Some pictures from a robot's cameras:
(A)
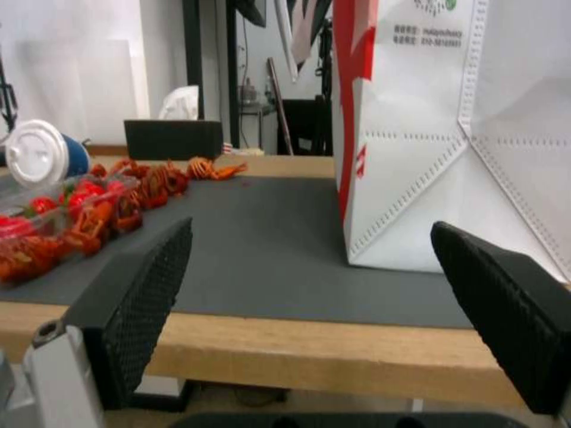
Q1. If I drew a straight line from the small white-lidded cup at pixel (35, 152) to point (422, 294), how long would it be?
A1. 60.2 centimeters

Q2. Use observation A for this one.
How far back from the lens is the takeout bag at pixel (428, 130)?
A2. 24.9 centimeters

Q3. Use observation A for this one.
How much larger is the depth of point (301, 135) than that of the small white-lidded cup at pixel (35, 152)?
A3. 250.4 centimeters

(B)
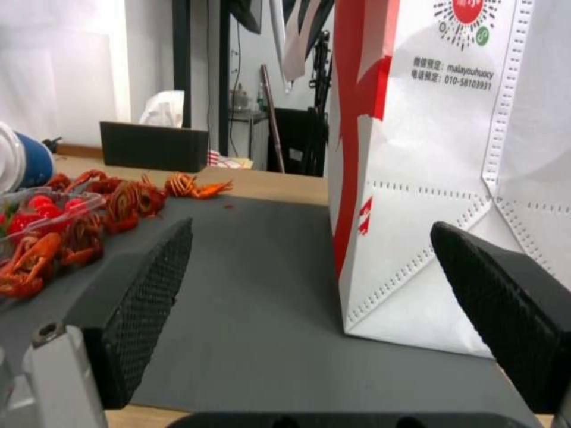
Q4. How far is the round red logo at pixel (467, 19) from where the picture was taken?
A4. 18.5 centimeters

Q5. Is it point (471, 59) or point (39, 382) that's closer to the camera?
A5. point (39, 382)

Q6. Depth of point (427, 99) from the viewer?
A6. 19.5 centimeters

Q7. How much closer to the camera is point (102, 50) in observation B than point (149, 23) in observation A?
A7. 12.7 centimeters

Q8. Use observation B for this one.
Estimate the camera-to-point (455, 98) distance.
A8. 19.5 centimeters

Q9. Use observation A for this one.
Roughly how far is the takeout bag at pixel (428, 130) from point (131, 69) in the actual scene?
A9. 80.1 centimeters

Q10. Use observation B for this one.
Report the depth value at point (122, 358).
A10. 7.3 centimeters

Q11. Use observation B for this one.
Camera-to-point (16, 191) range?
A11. 43.2 centimeters

